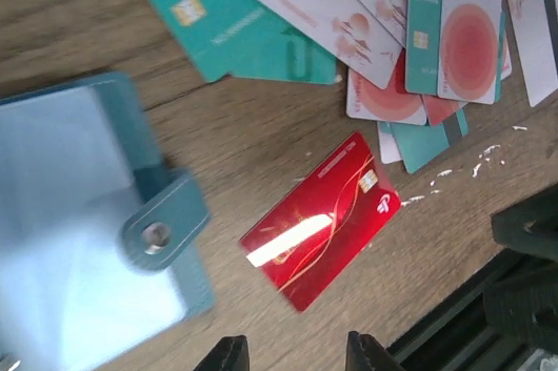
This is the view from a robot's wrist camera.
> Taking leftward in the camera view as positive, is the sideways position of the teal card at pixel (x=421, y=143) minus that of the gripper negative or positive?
negative
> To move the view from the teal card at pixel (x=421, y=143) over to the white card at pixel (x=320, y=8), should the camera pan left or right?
left
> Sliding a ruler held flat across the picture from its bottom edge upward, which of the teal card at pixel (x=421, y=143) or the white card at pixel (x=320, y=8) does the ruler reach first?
the teal card
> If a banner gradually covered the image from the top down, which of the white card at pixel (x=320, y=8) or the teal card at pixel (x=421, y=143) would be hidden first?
the white card
